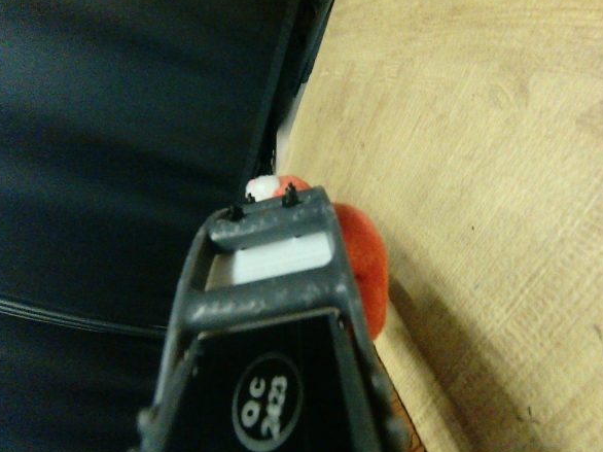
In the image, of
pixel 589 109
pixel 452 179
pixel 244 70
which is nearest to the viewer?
pixel 589 109

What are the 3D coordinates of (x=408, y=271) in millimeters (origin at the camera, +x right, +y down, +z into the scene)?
(72, 30, 210)

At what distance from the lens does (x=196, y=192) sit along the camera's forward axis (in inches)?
20.90

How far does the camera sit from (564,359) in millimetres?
125

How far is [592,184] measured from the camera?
123mm

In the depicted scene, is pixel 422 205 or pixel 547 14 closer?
pixel 547 14

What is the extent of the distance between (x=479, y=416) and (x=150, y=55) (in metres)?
0.532

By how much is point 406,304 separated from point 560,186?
109mm

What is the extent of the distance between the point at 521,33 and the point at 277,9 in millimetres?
389

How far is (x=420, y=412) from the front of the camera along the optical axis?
18.6 cm

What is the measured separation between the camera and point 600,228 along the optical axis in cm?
11.9

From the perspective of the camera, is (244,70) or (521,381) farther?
(244,70)

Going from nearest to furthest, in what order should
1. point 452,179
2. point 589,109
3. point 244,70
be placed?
point 589,109, point 452,179, point 244,70

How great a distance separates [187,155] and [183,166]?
20mm

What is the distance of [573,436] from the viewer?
0.386 feet

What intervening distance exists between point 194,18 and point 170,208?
31.1 cm

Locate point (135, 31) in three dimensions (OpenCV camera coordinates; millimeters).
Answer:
(-239, -281, 398)

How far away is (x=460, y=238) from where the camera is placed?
17.6 cm

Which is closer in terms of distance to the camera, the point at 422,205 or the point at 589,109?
the point at 589,109

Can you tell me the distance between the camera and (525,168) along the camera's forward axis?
0.483 feet

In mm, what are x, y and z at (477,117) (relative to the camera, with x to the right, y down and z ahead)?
(102, -62, 174)

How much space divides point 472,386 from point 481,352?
0.058ft

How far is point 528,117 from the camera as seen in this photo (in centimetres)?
14.9
